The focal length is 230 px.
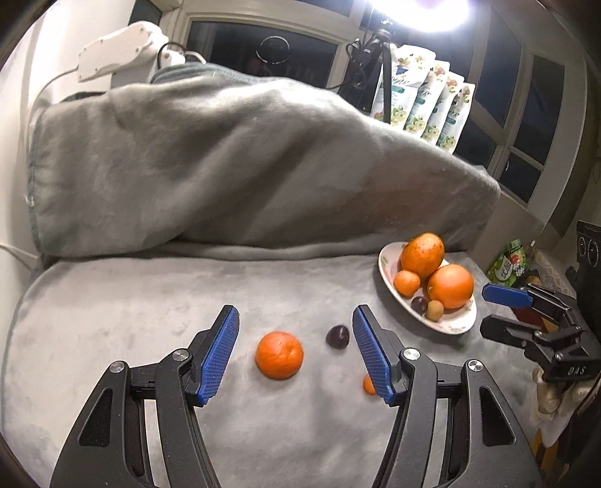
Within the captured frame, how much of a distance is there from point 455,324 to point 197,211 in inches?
13.69

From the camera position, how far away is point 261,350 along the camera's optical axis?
0.565 feet

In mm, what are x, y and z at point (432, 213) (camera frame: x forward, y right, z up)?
(347, 237, 63)

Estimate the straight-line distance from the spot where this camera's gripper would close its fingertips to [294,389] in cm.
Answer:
9.5

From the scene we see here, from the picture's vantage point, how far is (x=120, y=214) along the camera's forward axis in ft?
0.644

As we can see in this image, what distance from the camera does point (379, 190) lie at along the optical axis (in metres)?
0.278

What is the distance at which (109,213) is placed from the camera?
0.625 feet

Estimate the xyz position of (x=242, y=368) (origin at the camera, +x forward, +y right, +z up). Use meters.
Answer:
(0.177, -0.046, -0.103)

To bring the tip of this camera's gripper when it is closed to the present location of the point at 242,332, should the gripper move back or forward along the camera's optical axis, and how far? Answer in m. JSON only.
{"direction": "forward", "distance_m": 0.075}

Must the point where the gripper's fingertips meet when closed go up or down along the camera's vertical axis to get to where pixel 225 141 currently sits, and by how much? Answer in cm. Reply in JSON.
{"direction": "up", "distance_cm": 13.6}

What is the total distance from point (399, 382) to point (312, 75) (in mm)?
1114

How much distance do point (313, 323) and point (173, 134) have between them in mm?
231

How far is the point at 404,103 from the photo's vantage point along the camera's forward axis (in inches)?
14.64

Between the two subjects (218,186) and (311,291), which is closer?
(218,186)

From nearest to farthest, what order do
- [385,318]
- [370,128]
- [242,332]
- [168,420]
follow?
[168,420], [242,332], [370,128], [385,318]

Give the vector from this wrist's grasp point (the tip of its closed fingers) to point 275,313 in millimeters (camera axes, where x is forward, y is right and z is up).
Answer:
(102, -21, -31)

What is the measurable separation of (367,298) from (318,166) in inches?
6.75

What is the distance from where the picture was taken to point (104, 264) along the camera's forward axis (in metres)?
0.210

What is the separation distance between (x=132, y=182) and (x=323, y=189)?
8.30 inches

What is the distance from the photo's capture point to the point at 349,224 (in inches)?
12.26

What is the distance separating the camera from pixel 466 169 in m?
0.305

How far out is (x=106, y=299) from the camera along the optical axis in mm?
180

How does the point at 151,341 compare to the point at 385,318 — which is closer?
the point at 151,341

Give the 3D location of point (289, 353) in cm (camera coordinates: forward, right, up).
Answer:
(17.3, -0.5, -8.3)

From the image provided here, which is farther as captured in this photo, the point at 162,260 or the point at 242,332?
the point at 162,260

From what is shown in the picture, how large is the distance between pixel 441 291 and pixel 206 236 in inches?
12.43

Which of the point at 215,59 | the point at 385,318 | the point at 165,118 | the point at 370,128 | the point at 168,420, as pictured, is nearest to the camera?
the point at 168,420
